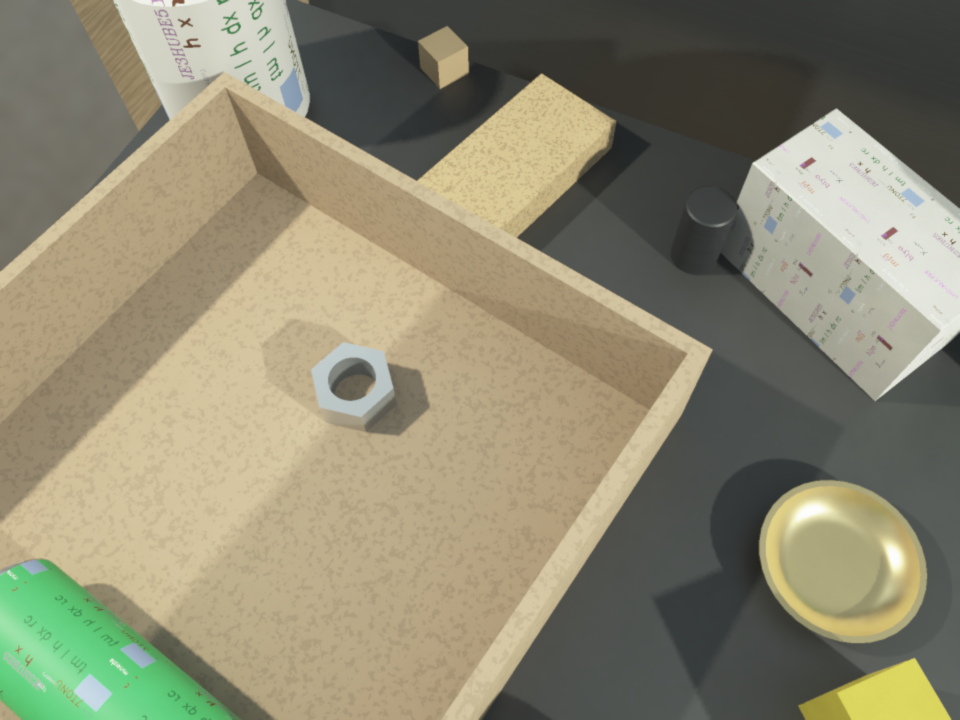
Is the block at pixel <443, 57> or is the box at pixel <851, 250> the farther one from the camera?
That would be the block.
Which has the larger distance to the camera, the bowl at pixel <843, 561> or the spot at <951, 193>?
The spot at <951, 193>, I'd say.
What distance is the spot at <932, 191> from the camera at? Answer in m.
It's about 0.430 m away.
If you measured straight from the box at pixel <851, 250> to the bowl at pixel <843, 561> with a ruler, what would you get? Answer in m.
That's roughly 0.149 m.
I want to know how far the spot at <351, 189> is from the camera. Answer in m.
Approximately 0.475 m.
